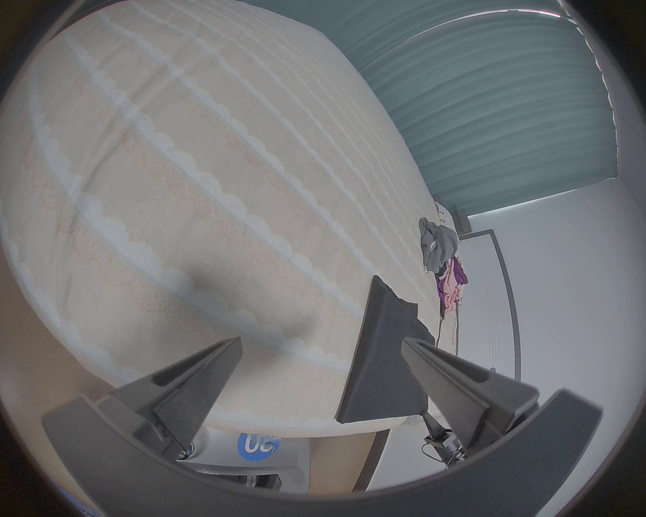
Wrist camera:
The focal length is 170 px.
Measured from the camera, the farther of point <228, 406> and point <360, 400> is point <360, 400>.
Between point <190, 166> and point <452, 227>, the one closer to the camera is point <190, 166>.
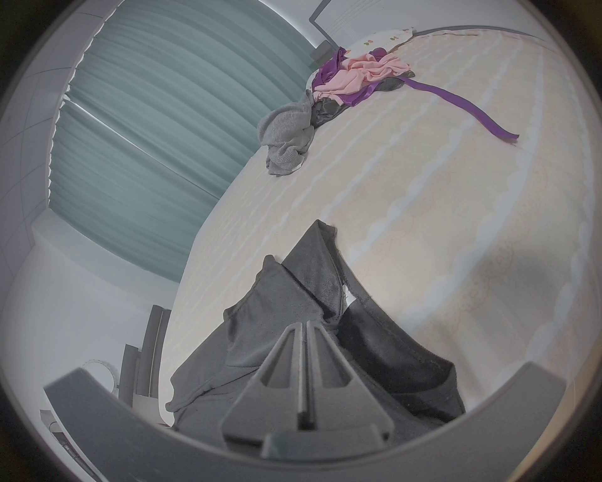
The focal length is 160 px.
Measured from the camera, the farther of point <336, 180> and point <425, 366> is point <336, 180>.
Between point <152, 201> and point <368, 133>, the one closer to the camera is point <368, 133>.
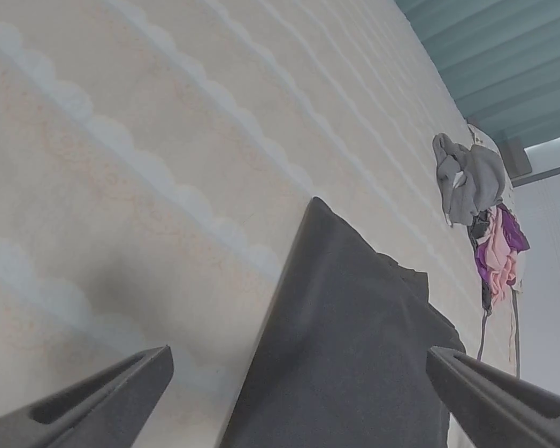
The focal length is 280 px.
Measured from the camera, the farther of point <499, 36> and point <382, 276> is point <499, 36>.
Between point <529, 279> and point <473, 105>, the one closer to the camera is point <529, 279>.
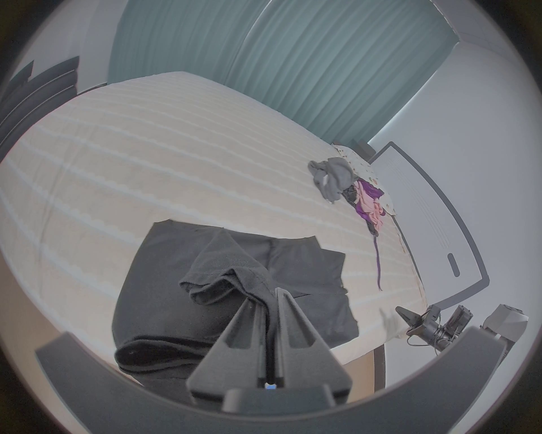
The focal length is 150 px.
Measured from the camera, the farther of point <192, 117> and point <389, 264> is point <389, 264>.
Between point <351, 300> and point <194, 335>, the one closer to the camera is point <194, 335>.
